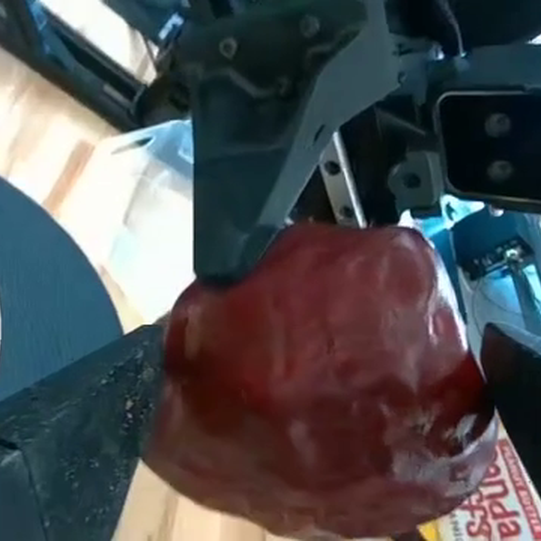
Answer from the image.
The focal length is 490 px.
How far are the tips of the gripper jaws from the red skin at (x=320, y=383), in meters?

0.020 meters

